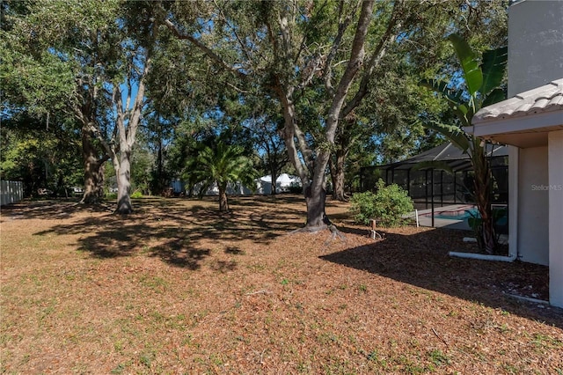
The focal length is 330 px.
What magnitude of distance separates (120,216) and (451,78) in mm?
17159

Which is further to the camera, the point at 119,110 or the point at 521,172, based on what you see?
the point at 119,110

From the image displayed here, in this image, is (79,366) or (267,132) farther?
(267,132)

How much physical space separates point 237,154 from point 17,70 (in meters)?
8.09

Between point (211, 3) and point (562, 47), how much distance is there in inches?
309

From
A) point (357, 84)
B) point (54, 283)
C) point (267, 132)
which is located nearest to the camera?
point (54, 283)

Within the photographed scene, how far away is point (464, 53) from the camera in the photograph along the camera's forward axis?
5980 millimetres

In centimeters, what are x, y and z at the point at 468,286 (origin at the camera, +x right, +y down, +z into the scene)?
(282, 149, 493)

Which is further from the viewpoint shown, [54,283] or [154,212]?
[154,212]

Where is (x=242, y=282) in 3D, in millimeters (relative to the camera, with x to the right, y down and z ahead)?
(-672, 1623, 5609)

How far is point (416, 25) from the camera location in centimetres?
890

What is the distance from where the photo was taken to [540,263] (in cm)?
573

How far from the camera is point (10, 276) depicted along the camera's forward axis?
6.17m

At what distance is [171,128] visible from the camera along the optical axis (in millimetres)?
21625

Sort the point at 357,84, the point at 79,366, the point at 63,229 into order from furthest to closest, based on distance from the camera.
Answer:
the point at 357,84 > the point at 63,229 > the point at 79,366

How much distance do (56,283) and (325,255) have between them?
201 inches

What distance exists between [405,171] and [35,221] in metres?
16.1

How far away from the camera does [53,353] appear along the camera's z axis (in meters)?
3.66

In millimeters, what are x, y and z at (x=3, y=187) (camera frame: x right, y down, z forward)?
(-17689, -28, 20766)

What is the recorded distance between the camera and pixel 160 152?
105 ft

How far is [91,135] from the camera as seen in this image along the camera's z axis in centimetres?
1773

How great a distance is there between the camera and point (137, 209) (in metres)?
17.6

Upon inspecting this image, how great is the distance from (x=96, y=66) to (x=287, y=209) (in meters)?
10.5
